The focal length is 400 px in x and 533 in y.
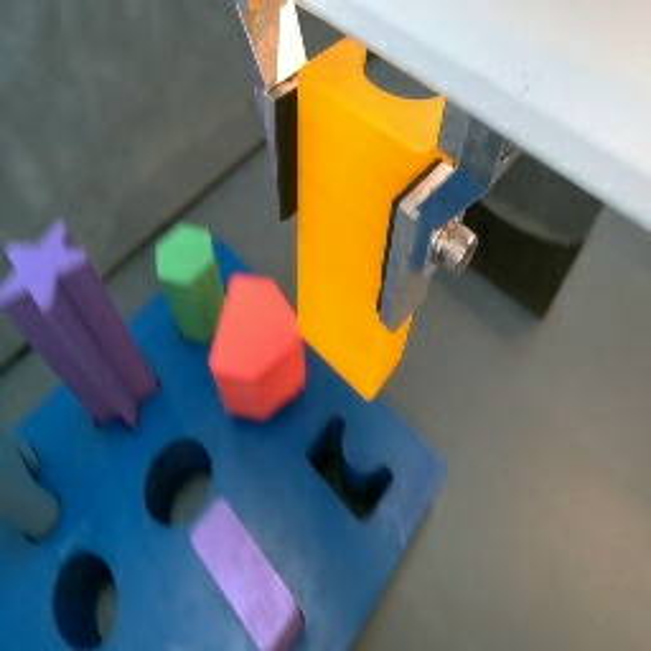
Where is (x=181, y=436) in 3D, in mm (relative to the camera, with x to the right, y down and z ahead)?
(-90, 53, 263)

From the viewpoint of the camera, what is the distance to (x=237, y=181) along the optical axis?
0.45 meters

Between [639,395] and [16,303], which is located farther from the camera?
[639,395]

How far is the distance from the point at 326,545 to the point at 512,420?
17.4 cm

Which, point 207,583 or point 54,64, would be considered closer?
point 207,583

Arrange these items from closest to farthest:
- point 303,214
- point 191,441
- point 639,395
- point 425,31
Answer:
point 425,31
point 303,214
point 191,441
point 639,395

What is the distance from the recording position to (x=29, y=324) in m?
0.20

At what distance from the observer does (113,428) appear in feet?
0.87

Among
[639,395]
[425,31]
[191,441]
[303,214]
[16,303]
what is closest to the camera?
[425,31]

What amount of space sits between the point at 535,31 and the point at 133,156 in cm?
40.5

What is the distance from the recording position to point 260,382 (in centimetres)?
23.0

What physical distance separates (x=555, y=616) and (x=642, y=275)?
0.26 meters

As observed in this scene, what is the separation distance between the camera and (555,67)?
0.208 ft

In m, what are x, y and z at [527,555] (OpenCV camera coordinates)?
(0.143, 0.117, 0.270)

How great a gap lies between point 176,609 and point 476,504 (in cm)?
20.5

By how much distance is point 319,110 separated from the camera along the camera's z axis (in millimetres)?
128

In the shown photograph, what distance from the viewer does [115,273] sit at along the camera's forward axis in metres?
0.39

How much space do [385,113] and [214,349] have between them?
14.9 centimetres

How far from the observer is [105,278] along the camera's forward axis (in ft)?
1.27

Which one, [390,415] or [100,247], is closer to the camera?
[390,415]

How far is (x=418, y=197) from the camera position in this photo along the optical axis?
0.10 meters

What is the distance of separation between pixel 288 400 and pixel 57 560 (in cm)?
15.3

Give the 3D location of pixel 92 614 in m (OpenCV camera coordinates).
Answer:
(-0.147, 0.140, 0.258)
